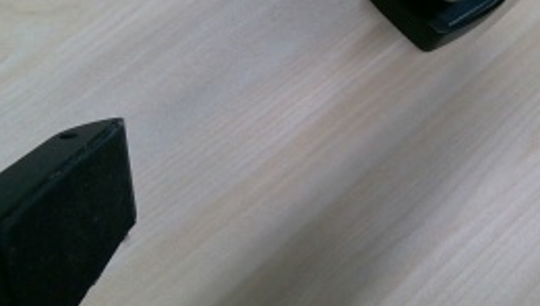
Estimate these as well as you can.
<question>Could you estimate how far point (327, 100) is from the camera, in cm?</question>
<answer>About 18.4 centimeters from the camera.</answer>
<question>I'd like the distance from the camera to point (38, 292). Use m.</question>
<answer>Looks like 0.070 meters.</answer>
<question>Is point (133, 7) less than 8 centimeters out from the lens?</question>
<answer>no</answer>
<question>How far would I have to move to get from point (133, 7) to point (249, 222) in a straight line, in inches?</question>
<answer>That's roughly 4.0 inches.</answer>
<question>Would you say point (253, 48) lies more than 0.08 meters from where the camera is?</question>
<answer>yes</answer>
